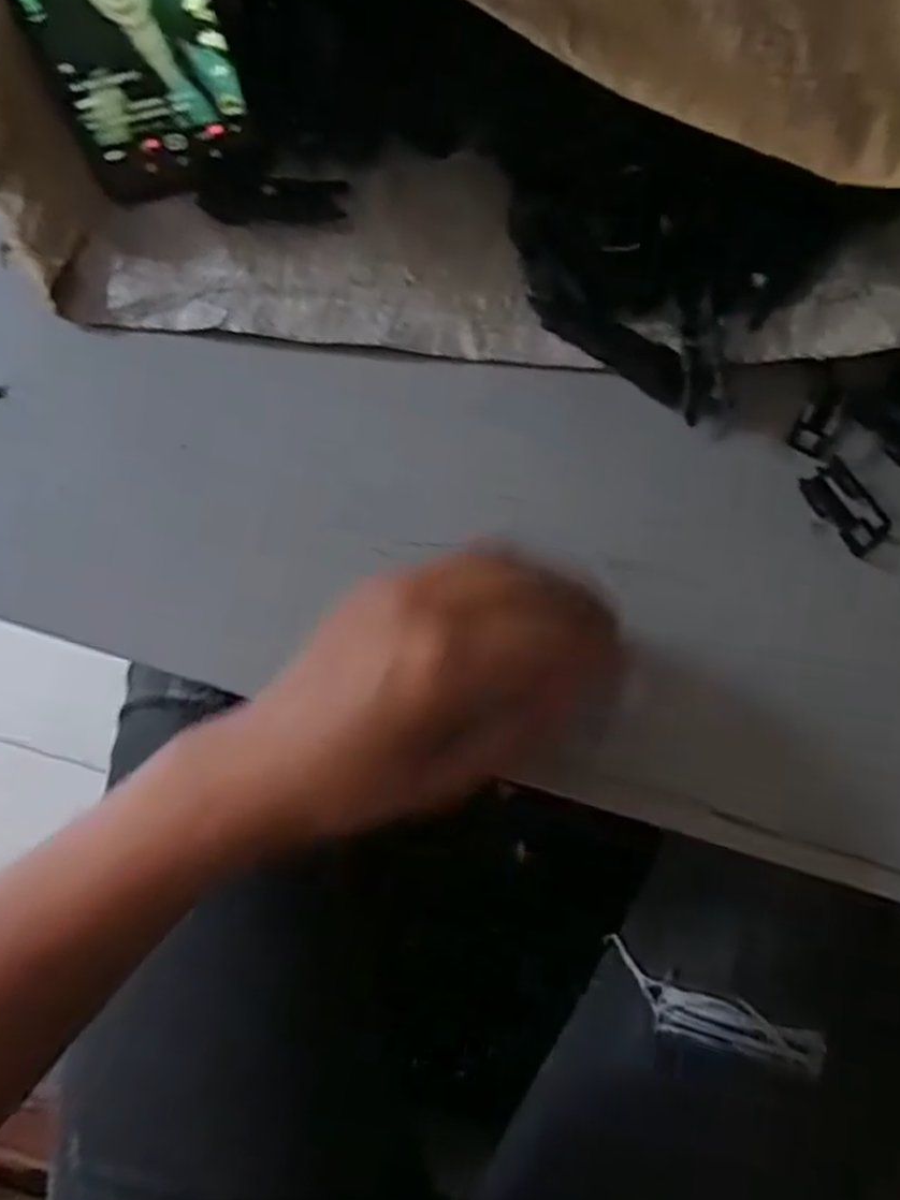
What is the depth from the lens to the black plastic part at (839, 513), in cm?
34.2
